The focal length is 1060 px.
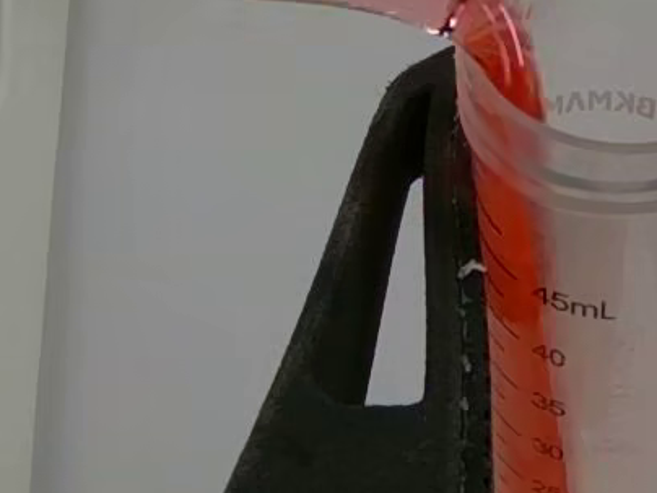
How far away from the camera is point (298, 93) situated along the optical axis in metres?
0.381

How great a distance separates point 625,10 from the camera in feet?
0.522

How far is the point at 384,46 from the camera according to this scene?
37.8cm

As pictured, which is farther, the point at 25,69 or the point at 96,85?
the point at 96,85

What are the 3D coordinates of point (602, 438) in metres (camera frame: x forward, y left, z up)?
(0.171, -0.045, -0.031)

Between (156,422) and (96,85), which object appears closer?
(156,422)

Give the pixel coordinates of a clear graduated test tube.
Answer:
(610,226)

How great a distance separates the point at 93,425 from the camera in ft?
1.216

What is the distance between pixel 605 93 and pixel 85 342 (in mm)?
251

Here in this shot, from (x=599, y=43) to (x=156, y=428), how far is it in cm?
24.2

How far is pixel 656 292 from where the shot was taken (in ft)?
0.483

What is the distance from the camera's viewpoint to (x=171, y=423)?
0.366 m

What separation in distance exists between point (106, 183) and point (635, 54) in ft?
0.851

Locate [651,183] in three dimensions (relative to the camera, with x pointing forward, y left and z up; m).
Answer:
(0.134, -0.042, 0.008)

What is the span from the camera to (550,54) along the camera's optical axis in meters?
0.165

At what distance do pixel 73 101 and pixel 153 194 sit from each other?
48 mm

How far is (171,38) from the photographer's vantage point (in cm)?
39.6
